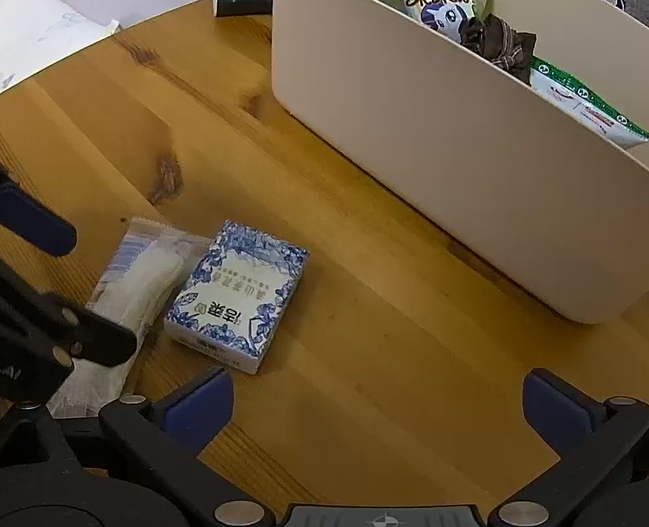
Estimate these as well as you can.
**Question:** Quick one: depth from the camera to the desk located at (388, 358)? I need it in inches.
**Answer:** 9.2 inches

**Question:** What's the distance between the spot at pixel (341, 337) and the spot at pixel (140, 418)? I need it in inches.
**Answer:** 6.3 inches

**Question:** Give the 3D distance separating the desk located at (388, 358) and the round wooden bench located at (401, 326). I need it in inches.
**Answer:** 0.8 inches

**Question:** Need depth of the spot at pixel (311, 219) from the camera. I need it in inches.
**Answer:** 10.9 inches

